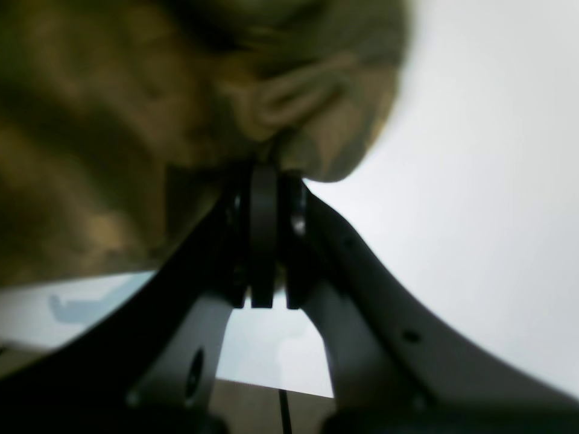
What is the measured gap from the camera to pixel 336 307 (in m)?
0.074

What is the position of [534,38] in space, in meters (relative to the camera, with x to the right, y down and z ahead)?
(0.107, -0.078, 0.148)

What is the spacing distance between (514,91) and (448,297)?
10.8 cm

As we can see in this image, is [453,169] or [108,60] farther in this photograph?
[453,169]

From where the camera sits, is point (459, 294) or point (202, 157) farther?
point (459, 294)

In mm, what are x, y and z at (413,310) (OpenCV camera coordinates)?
(23, 17, 63)

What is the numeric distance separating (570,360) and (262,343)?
0.200 meters

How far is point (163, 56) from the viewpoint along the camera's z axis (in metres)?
0.119

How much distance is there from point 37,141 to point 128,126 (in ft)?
0.119

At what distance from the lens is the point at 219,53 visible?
121 mm

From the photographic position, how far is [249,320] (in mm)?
176

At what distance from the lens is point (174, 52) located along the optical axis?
11.9 cm

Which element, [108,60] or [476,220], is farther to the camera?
[476,220]

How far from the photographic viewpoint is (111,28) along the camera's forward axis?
117mm

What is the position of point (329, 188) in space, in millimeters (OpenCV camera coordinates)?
(19, -13, 157)

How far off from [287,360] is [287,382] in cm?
1.7

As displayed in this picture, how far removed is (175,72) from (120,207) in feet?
0.194

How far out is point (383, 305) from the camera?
0.063 m

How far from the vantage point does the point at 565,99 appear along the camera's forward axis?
0.522 feet

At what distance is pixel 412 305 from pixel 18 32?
16.0 cm

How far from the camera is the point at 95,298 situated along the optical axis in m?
0.151
